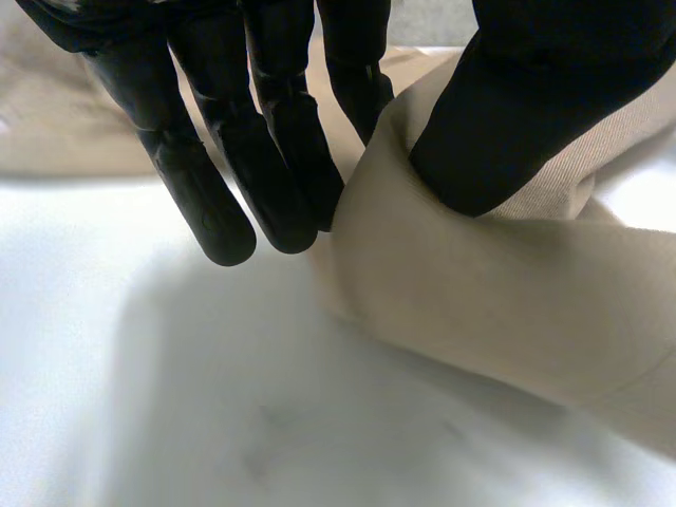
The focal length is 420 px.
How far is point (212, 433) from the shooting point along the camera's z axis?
19.8 cm

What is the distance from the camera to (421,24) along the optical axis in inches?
27.01

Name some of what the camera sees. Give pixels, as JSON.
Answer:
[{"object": "shorts", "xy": [475, 295]}]
